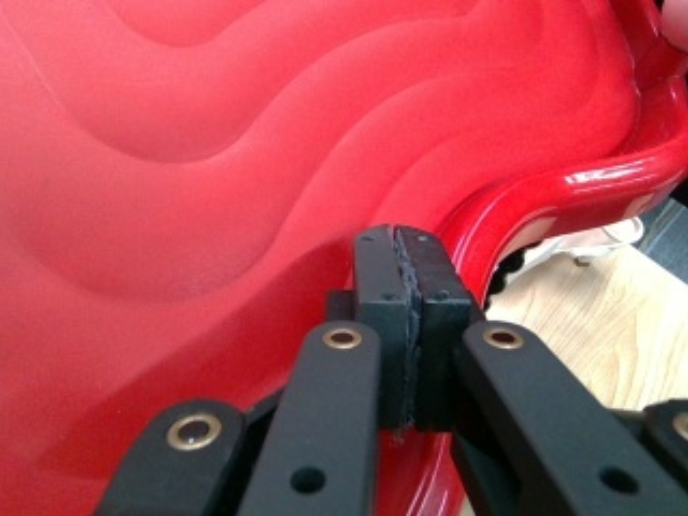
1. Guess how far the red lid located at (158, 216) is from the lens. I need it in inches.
4.4
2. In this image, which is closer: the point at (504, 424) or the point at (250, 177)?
point at (504, 424)
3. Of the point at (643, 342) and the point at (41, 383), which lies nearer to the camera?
point at (41, 383)
